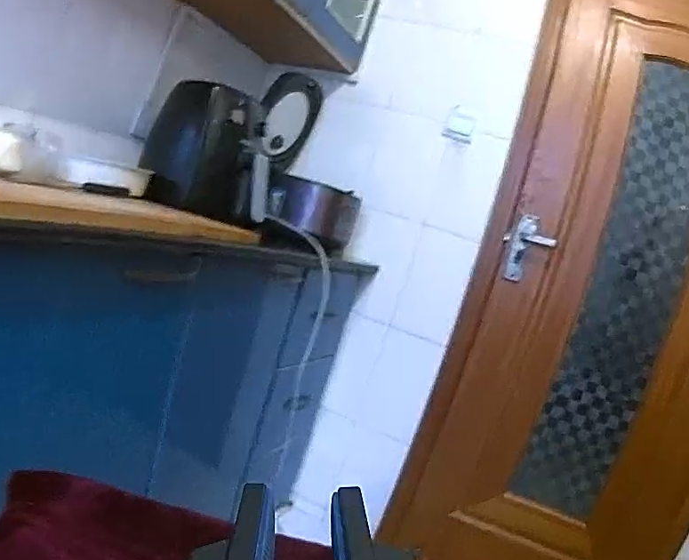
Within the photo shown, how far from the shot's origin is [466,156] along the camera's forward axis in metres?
1.46

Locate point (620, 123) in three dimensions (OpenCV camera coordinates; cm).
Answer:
(73.8, -44.0, 130.2)

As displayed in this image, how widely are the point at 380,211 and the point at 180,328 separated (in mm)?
850

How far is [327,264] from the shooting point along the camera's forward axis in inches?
46.51

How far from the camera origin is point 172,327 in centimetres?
79.6

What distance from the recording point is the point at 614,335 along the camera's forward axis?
131.1 cm

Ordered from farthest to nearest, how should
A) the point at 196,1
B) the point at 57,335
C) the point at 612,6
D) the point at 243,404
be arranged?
1. the point at 612,6
2. the point at 196,1
3. the point at 243,404
4. the point at 57,335

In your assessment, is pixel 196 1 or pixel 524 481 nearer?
pixel 196 1

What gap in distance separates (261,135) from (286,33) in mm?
360

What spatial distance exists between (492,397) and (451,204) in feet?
1.74

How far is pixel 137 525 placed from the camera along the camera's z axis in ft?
1.22

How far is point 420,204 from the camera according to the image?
1.50 meters

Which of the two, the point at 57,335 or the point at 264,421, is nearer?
the point at 57,335

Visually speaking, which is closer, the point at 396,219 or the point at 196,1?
the point at 196,1

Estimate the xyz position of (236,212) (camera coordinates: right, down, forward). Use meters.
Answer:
(-0.223, -0.142, 1.126)

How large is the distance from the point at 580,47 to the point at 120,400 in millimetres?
1416

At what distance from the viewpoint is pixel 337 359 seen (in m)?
1.57

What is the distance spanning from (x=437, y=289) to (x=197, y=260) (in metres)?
0.83

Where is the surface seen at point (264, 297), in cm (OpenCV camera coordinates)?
(-15.2, 3.2, 104.0)

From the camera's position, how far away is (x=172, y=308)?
778 millimetres

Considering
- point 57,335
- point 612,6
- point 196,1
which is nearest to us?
point 57,335

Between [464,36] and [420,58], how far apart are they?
14.7cm

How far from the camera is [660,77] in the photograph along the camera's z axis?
1267mm
